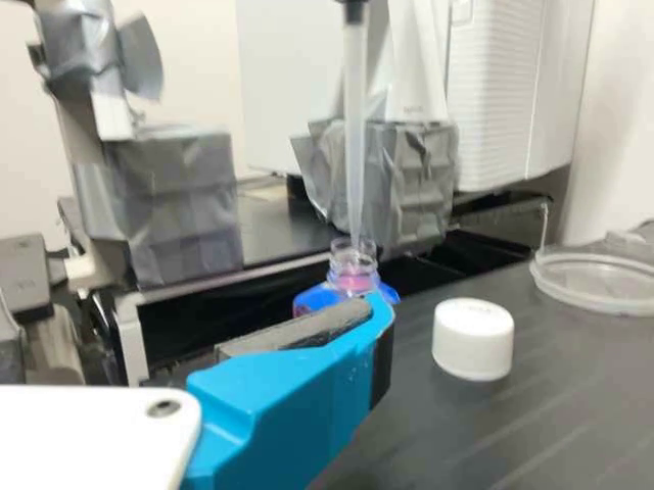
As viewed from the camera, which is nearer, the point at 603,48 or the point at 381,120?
the point at 381,120

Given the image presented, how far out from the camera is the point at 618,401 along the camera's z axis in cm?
20.6

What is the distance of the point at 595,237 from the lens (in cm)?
68.7

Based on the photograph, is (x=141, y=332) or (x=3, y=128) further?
(x=3, y=128)

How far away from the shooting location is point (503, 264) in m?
0.71

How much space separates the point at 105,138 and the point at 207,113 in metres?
0.80

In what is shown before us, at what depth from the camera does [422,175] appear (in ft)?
1.40

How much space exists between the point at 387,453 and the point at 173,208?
0.24 metres

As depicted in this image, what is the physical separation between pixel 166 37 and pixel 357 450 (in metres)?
1.02

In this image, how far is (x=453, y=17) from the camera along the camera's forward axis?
1.417 feet

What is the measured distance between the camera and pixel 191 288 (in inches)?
14.30

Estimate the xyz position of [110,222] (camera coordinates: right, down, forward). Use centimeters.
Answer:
(-15.4, -1.7, 32.0)

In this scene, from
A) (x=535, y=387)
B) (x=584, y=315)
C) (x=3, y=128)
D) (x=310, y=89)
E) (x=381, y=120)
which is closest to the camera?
(x=535, y=387)

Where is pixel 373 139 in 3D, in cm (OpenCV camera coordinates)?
(4.3, -9.9, 41.8)

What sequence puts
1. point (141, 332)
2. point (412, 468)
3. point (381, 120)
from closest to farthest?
point (412, 468), point (141, 332), point (381, 120)

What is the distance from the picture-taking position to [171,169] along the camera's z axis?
331 millimetres

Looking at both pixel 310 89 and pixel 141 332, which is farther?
pixel 310 89

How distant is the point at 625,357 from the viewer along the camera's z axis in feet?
0.79

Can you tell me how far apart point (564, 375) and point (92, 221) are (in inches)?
12.21

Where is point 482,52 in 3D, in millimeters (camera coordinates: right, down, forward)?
(148, -184, 428)

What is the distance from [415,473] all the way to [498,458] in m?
0.03

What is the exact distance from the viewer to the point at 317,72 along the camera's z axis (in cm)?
56.1

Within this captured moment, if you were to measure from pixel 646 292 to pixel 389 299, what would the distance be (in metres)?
0.17
